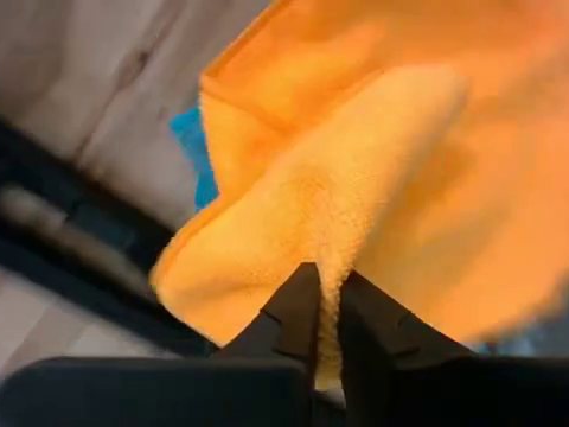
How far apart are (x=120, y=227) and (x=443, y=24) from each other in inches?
7.91

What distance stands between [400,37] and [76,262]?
21.7cm

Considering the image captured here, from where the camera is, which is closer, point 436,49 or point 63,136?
point 436,49

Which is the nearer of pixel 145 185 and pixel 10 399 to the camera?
pixel 10 399

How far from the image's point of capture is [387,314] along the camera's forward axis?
2.85 inches

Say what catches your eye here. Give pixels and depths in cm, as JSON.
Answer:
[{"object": "orange towel", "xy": [327, 256], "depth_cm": 9.9}]

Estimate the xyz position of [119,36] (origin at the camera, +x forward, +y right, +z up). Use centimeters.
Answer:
(19.6, -8.4, 9.0)

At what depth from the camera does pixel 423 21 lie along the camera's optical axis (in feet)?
0.589

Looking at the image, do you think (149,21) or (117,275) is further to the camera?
(117,275)

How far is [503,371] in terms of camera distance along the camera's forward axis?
35 millimetres

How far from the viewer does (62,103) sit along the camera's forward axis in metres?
0.208

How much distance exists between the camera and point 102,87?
0.206 meters

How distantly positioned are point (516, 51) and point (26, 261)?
0.279m

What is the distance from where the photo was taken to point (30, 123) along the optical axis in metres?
0.210

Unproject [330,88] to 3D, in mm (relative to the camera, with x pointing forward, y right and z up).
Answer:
(183, 22, 59)

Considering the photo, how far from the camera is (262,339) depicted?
0.209 ft

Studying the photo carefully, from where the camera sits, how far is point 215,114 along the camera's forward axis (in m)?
0.181
